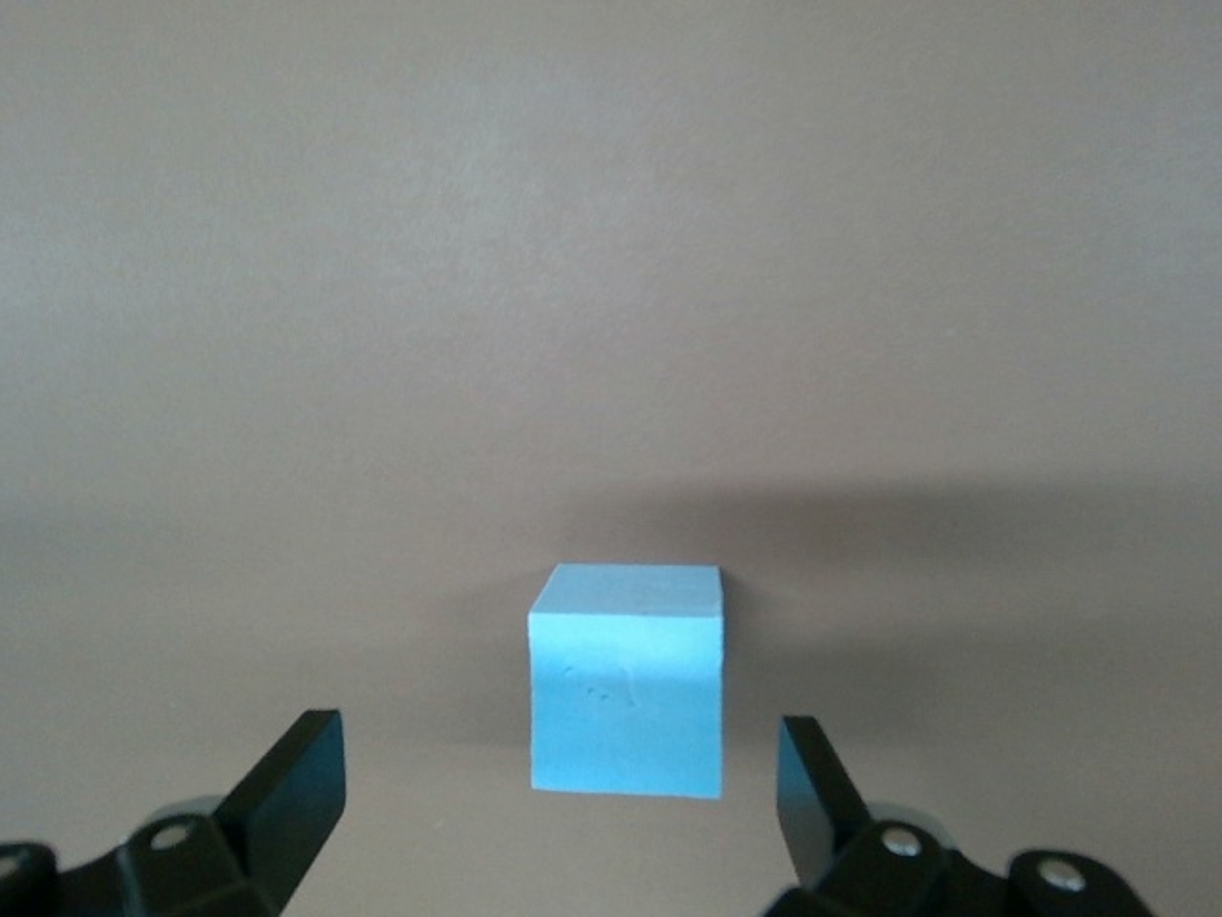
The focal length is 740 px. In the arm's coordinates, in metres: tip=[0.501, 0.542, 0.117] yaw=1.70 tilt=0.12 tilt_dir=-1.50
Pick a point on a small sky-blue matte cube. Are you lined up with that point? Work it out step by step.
Small sky-blue matte cube: at (629, 677)
Going straight down, the gripper lands at: (598, 646)
Offset right in the image ≈ 0.009 m
Offset up in the image ≈ -0.009 m
Image right, in the arm's axes = (cos(yaw), sin(yaw)) = (cos(1.70), sin(1.70)) = (-0.129, 0.992)
Image up, in the arm's axes = (-sin(yaw), cos(yaw)) = (-0.992, -0.129)
Move = offset right × image right + offset up × image up = 0.009 × (-0.129, 0.992) + (-0.009) × (-0.992, -0.129) = (0.008, 0.010) m
Target = tip + move = (0.501, 0.542) + (0.008, 0.010) = (0.509, 0.552) m
Distance to move = √(0.008² + 0.010²) = 0.013 m
Lined up (within 0.02 m)? 0.013 < 0.02, so yes
